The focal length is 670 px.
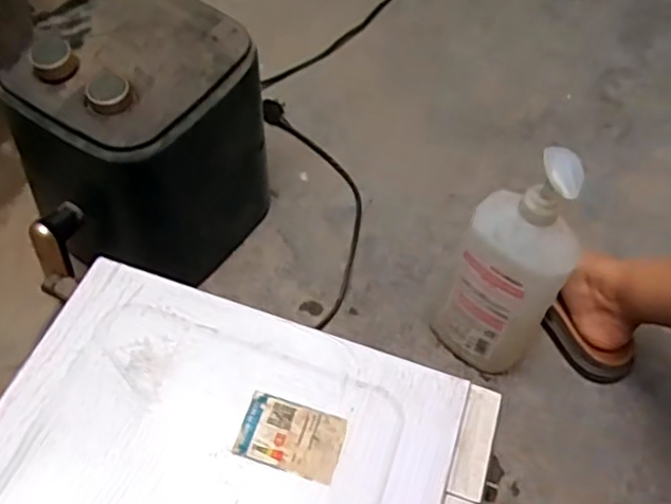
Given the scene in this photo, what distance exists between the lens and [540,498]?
2.258 feet

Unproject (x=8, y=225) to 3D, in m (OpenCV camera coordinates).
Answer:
(-0.415, -0.034, 0.850)

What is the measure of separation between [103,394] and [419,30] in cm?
86.4

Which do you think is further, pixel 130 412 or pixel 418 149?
pixel 418 149

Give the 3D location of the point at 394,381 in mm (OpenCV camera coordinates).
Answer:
(40, 89, 458)

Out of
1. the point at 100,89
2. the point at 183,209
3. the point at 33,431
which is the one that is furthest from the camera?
the point at 183,209

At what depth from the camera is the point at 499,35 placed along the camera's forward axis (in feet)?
3.703

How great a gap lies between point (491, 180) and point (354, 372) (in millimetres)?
562

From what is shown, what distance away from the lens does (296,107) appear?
0.983 m

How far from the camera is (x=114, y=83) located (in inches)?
24.25

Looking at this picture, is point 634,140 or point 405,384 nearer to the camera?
point 405,384

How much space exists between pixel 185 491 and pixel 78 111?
384 millimetres

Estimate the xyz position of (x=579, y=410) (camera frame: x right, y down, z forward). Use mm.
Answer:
(275, 179, 750)

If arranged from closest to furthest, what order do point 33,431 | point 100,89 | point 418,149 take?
point 33,431 → point 100,89 → point 418,149

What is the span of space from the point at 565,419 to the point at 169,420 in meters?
0.486

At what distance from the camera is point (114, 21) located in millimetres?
701

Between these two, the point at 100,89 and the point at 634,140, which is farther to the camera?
the point at 634,140

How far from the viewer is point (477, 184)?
3.085 ft

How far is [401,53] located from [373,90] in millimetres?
98

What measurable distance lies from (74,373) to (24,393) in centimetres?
3.2

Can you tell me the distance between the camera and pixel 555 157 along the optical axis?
56.4cm

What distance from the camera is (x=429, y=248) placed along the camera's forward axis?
2.864 feet

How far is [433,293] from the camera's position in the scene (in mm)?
825
